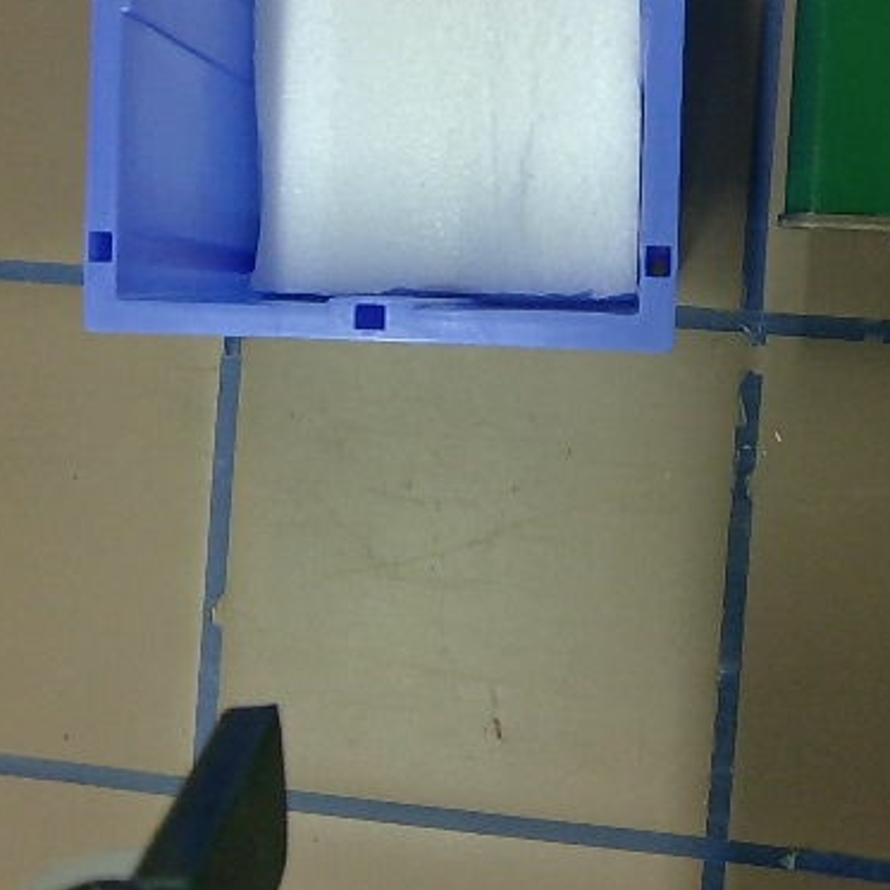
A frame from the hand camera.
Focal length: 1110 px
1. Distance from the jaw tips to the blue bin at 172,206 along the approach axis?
Around 26.5 centimeters forward.
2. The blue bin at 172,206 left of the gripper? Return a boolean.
true
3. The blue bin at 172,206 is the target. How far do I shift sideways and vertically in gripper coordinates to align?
Move 14.8 centimeters left and 7.5 centimeters up.
